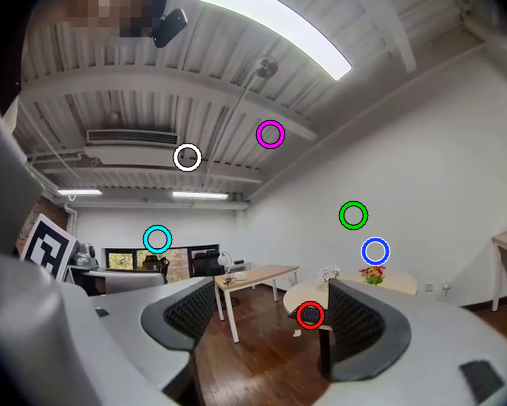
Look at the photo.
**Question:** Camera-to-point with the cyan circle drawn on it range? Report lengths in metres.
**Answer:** 3.59

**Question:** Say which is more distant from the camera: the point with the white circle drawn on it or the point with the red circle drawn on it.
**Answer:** point with the white circle drawn on it

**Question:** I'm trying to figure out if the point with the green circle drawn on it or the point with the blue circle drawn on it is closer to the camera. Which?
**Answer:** point with the blue circle drawn on it

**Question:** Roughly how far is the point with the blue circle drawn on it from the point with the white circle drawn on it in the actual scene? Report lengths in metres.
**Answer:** 3.49

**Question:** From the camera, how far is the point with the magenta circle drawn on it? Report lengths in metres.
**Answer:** 2.32

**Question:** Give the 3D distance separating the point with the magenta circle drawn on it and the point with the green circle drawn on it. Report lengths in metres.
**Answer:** 1.91

